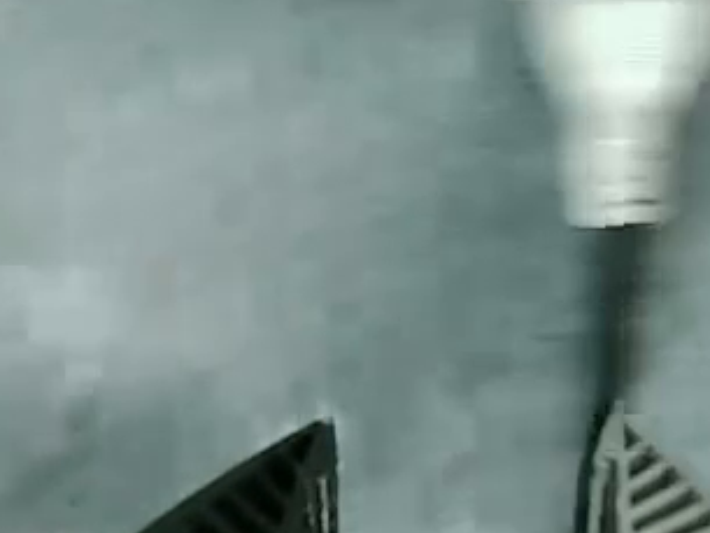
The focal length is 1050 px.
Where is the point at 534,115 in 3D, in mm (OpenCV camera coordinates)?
(26, -22, 154)

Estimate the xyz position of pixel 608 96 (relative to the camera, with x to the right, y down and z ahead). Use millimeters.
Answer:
(37, -24, 151)

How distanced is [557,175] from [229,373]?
2.48 inches

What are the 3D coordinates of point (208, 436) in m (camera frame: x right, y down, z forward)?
(-0.025, 0.029, 0.181)

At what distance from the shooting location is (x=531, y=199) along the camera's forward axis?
6.30 inches

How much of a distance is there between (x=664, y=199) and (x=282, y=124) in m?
0.059

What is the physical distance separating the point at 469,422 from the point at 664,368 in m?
0.034

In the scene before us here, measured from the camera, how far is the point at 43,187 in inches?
6.45

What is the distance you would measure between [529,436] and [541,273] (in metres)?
0.031

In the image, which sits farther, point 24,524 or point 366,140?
point 24,524

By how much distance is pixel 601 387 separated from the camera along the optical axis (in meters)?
0.173

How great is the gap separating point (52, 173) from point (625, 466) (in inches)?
3.82

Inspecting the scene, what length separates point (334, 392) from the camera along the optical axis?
0.176 m

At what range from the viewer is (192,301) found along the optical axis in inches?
6.71

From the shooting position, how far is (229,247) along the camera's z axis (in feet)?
0.545

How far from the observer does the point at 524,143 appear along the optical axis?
0.156 metres

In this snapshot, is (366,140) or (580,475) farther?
(580,475)

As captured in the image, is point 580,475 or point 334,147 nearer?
point 334,147

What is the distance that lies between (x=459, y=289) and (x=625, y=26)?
0.047 metres

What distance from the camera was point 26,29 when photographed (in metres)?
0.154

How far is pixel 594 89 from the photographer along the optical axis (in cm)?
15.1
